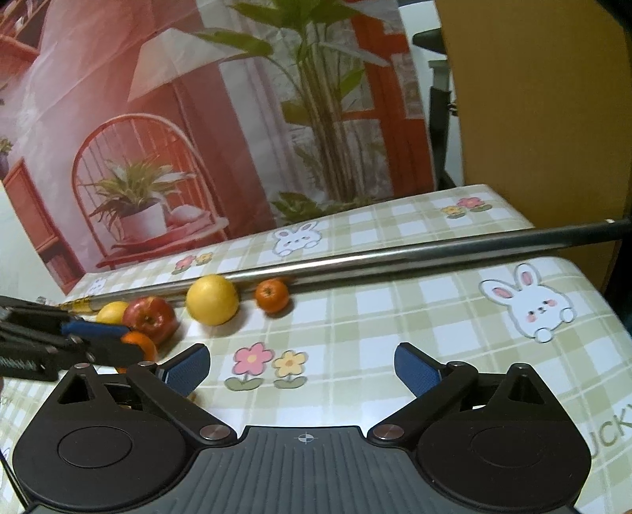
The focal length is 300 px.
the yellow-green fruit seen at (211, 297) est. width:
0.06 m
